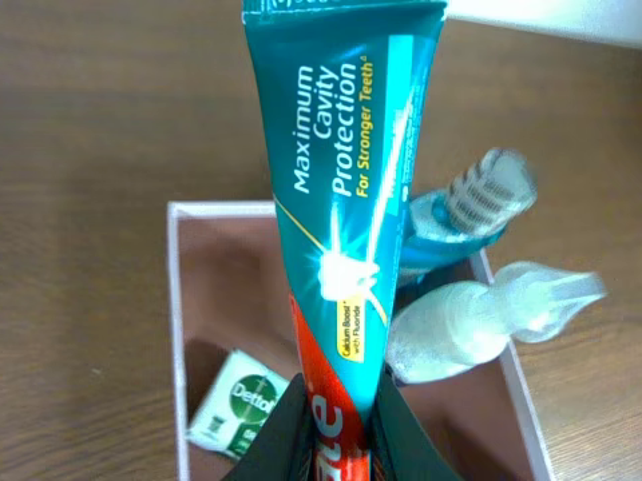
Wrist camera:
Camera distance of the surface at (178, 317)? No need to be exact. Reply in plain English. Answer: The distance from the camera to the surface at (178, 317) is 0.21 m.
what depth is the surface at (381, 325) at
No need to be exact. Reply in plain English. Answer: From the lens, the surface at (381, 325) is about 0.07 m away.
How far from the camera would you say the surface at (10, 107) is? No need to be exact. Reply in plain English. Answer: Along the camera's viewing axis, the surface at (10, 107) is 0.32 m out.
